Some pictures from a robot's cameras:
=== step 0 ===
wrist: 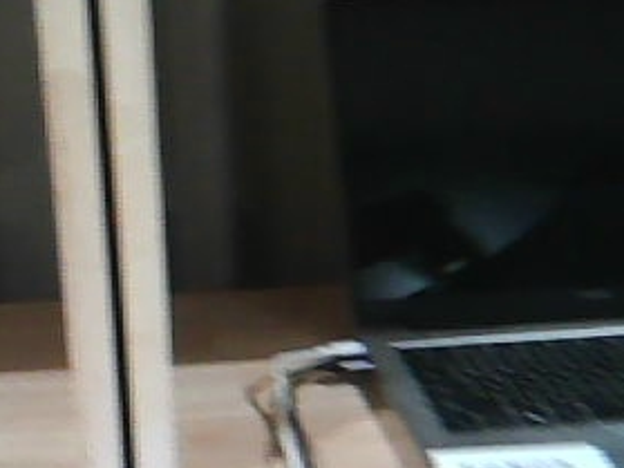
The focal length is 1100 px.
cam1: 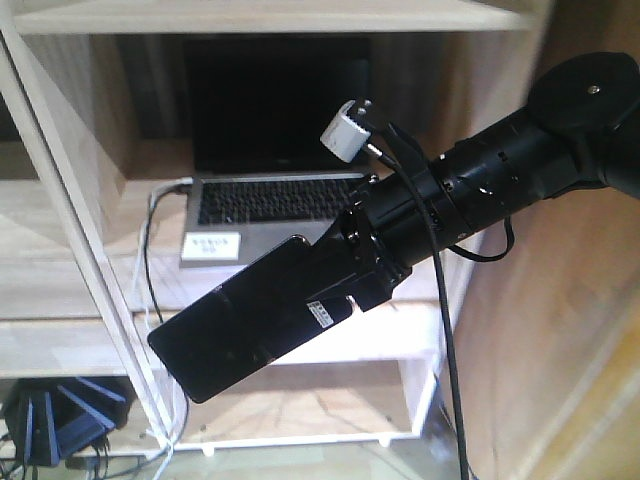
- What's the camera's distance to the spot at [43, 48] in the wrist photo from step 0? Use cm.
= 41
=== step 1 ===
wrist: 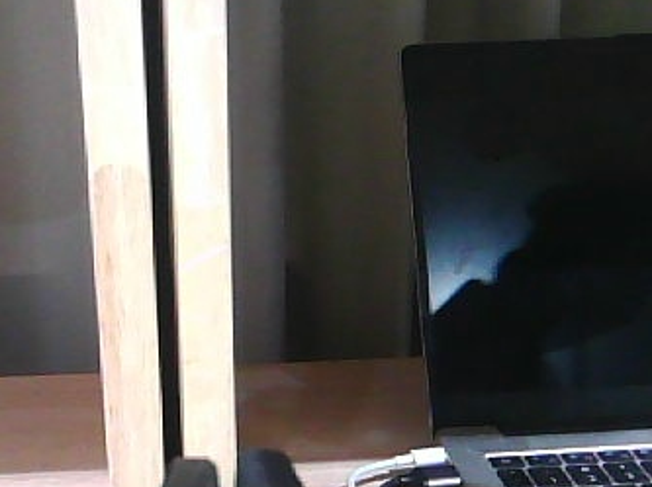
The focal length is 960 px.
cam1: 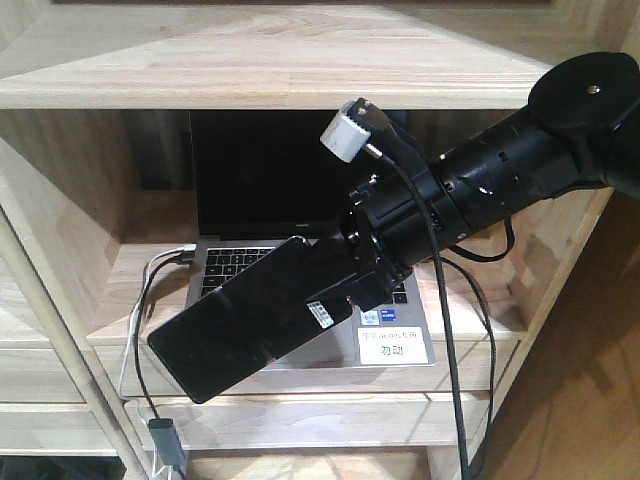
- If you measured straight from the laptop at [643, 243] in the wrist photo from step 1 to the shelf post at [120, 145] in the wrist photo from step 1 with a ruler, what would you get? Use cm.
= 35
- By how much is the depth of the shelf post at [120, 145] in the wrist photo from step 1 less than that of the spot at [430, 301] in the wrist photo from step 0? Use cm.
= 39
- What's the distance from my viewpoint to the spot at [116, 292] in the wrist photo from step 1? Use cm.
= 27
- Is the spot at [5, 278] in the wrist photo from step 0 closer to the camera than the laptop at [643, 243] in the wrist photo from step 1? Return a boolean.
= False
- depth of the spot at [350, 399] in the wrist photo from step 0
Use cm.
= 60
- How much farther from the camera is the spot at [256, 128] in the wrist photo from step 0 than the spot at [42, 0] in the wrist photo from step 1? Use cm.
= 18
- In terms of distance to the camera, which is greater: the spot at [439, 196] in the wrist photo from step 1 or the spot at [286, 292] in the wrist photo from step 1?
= spot at [286, 292] in the wrist photo from step 1
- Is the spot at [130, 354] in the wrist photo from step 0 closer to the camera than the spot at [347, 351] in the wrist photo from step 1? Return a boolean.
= True
